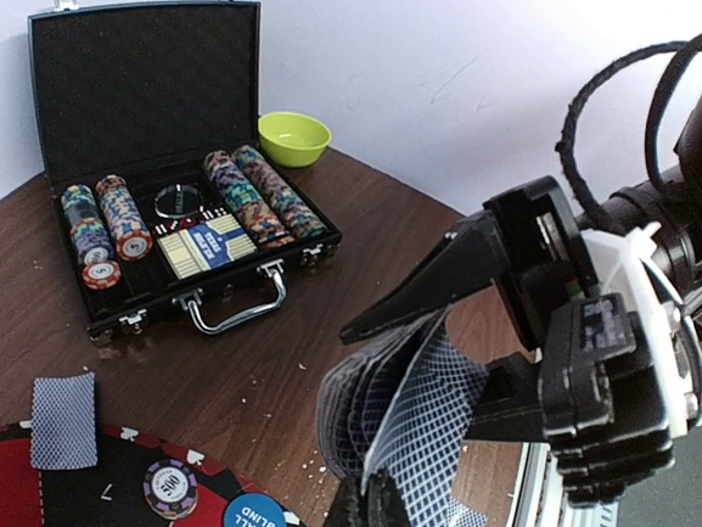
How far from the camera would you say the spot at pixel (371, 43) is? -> About 0.609 metres.
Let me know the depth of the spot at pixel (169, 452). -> About 0.284 metres.
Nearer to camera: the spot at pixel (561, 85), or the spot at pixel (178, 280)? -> The spot at pixel (178, 280).
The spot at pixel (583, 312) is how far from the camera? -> About 0.091 metres.
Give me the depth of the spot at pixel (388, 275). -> About 0.501 metres.
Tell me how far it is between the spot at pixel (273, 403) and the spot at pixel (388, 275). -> About 0.222 metres.
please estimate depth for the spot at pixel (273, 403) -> About 0.346 metres.
